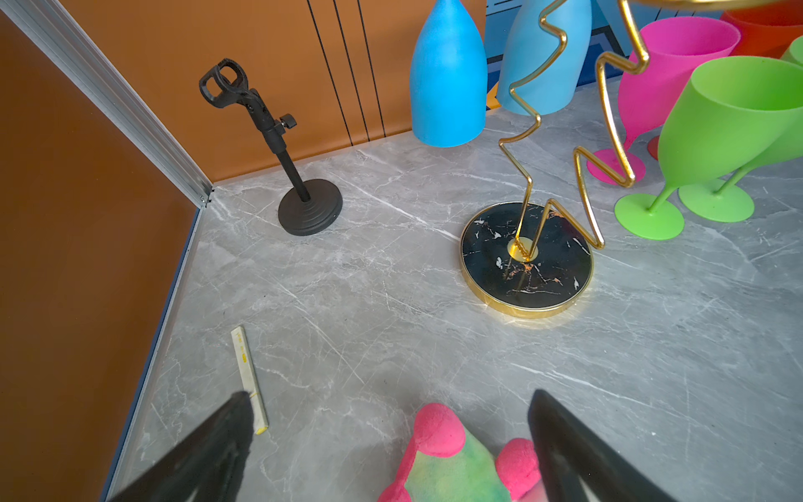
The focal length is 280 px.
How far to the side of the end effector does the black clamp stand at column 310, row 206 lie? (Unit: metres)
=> Left by 0.128 metres.
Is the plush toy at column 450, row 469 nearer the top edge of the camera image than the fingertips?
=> No.
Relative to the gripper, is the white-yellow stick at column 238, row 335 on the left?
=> Yes.
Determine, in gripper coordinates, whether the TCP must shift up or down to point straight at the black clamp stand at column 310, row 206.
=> Down.
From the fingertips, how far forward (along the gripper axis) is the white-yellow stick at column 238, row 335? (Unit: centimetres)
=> Approximately 22.5 centimetres.
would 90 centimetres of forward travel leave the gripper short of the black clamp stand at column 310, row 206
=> No.
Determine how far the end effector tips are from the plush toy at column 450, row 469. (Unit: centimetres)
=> Approximately 17.2 centimetres.
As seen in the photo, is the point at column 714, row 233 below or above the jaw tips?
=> Above.
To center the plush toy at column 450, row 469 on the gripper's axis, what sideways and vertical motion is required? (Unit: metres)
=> Right by 0.047 metres; down by 0.154 metres.
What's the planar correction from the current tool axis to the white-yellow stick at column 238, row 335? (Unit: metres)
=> Left by 0.199 metres; down by 0.178 metres.
